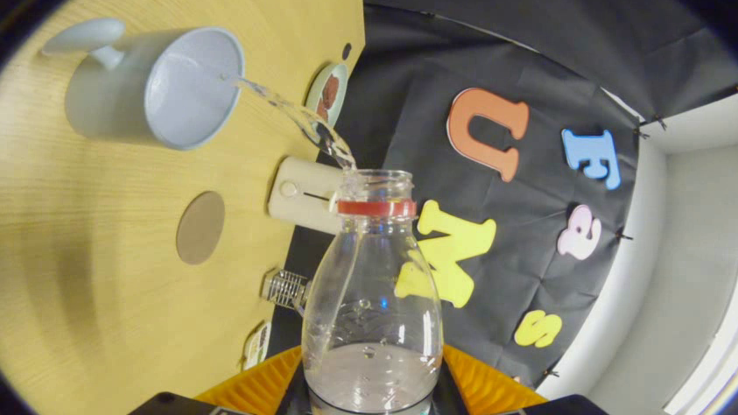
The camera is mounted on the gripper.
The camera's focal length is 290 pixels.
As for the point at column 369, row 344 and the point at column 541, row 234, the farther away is the point at column 541, row 234.
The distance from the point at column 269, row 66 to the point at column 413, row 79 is 0.629 m.
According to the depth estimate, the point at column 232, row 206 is 0.385 m from the camera.
